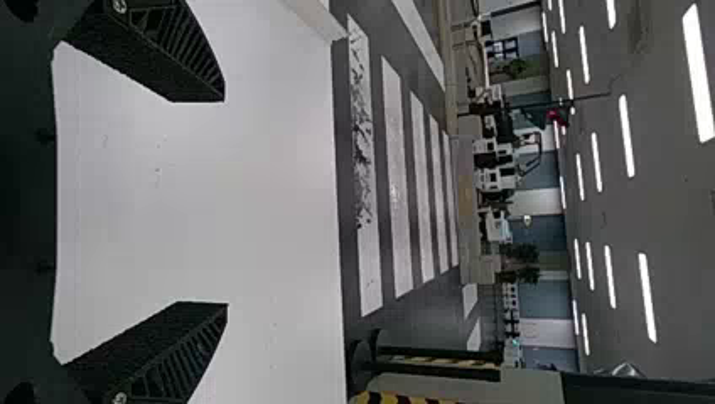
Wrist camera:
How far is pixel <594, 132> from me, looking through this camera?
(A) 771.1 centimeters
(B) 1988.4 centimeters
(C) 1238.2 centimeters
(A) 771.1 centimeters
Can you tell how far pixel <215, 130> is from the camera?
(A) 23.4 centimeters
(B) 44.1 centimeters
(B) 44.1 centimeters
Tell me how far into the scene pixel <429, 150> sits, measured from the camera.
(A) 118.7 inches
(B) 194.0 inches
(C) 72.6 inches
(B) 194.0 inches
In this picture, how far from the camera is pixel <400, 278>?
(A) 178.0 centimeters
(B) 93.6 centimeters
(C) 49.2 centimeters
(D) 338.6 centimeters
(D) 338.6 centimeters
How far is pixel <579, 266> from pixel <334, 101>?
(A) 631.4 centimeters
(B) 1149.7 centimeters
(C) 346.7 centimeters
(B) 1149.7 centimeters
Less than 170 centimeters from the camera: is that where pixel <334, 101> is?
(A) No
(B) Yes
(A) No
